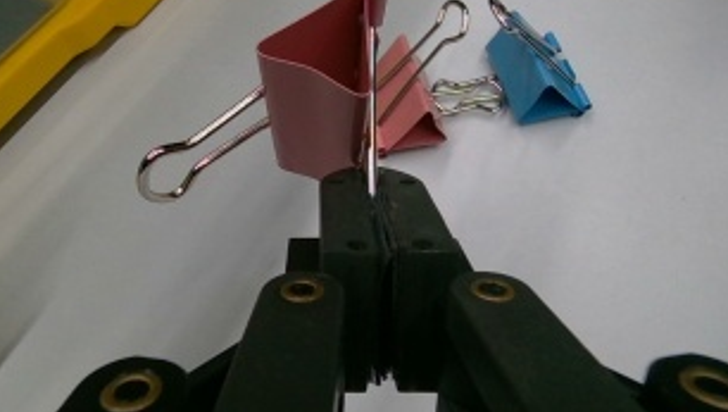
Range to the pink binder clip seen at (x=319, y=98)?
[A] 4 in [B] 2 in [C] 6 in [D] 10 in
[A] 4 in
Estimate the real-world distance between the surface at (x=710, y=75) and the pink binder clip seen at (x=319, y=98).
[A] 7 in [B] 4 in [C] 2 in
[A] 7 in
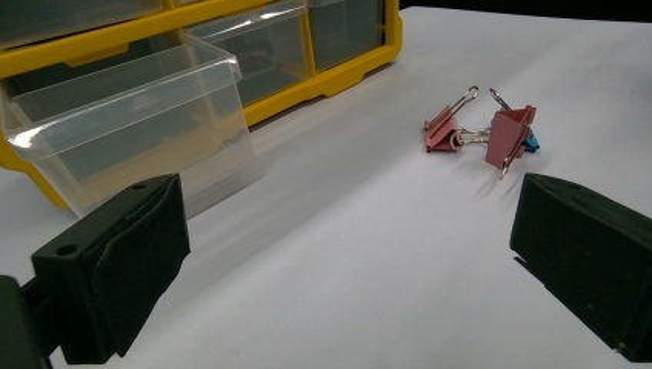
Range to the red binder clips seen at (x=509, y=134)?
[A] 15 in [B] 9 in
[B] 9 in
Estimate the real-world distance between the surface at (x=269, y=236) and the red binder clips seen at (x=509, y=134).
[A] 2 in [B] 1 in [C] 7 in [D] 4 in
[C] 7 in
